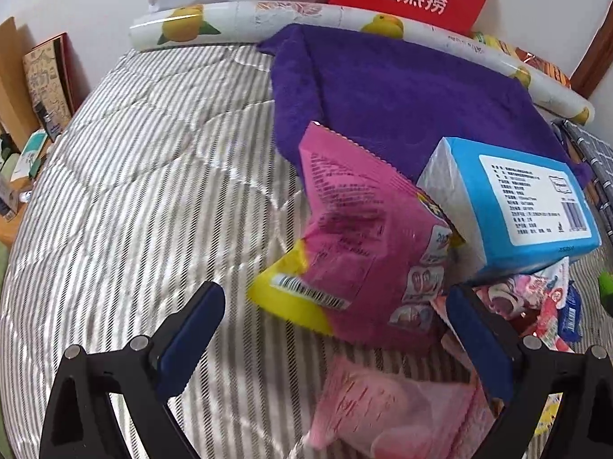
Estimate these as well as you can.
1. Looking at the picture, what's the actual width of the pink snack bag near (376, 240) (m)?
0.074m
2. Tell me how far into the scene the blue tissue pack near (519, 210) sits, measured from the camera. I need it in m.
0.140m
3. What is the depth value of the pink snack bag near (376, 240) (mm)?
120mm
